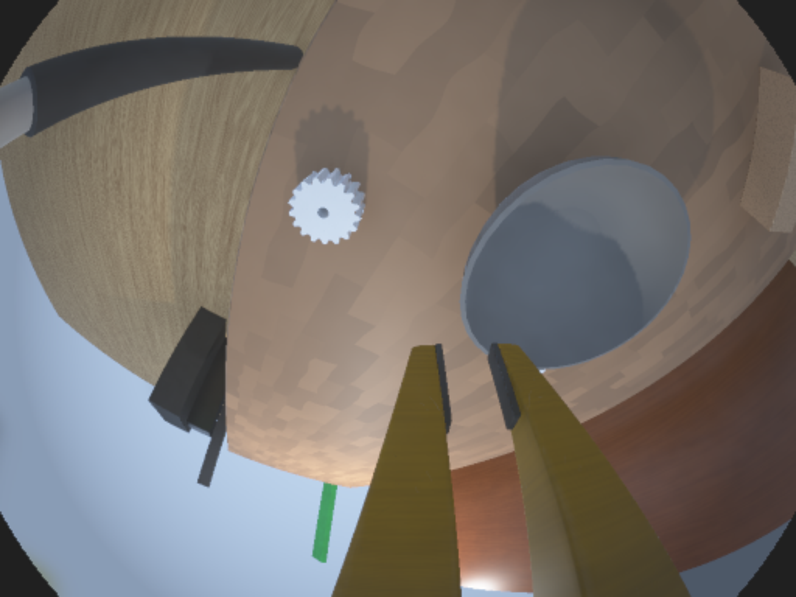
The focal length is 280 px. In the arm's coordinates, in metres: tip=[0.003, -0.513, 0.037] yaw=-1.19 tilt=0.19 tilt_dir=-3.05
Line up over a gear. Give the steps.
Gear: at (330, 199)
Going straight down, the gripper lands at: (446, 208)
Gap right in the picture: about -0.067 m
Gap up in the picture: about 0.013 m
Picture right, in the arm's axes = (cos(yaw), sin(yaw)) = (cos(-1.19), sin(-1.19)) = (0.372, -0.928)
Picture up, in the arm's axes = (-sin(yaw), cos(yaw)) = (0.928, 0.372)
Move = gap right * picture right + gap up * picture up = -0.067 * (0.372, -0.928) + 0.013 * (0.928, 0.372) = (-0.013, 0.067) m
New position = tip + move = (0.003, -0.513) + (-0.013, 0.067) = (-0.010, -0.446) m
Distance to move = sqrt((-0.013)^2 + 0.067^2) = 0.068 m
Lined up before moving (within 0.02 m)? 0.068 >= 0.02, so no
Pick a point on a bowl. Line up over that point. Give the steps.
Bowl: at (576, 261)
Going straight down, the gripper lands at: (446, 208)
Gap right in the picture: about 0.103 m
Gap up in the picture: about -0.030 m
Picture right, in the arm's axes = (cos(yaw), sin(yaw)) = (cos(-1.19), sin(-1.19)) = (0.372, -0.928)
Picture up, in the arm's axes = (-sin(yaw), cos(yaw)) = (0.928, 0.372)
Move = gap right * picture right + gap up * picture up = 0.103 * (0.372, -0.928) + (-0.030) * (0.928, 0.372) = (0.010, -0.107) m
New position = tip + move = (0.003, -0.513) + (0.010, -0.107) = (0.013, -0.620) m
Distance to move = sqrt(0.010^2 + (-0.107)^2) = 0.107 m
Lined up before moving (within 0.02 m)? 0.107 >= 0.02, so no
